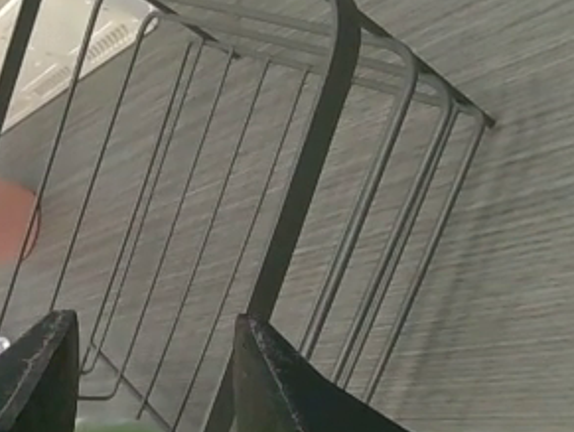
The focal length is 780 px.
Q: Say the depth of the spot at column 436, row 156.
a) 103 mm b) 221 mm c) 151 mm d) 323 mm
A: d
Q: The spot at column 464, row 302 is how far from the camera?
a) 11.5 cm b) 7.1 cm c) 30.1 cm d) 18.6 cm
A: c
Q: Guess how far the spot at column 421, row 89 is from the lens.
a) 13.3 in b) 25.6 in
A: a
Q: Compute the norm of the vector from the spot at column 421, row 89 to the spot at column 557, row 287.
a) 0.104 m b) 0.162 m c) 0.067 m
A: a
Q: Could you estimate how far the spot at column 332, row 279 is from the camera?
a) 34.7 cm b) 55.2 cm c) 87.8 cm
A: a
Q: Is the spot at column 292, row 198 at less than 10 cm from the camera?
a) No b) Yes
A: a
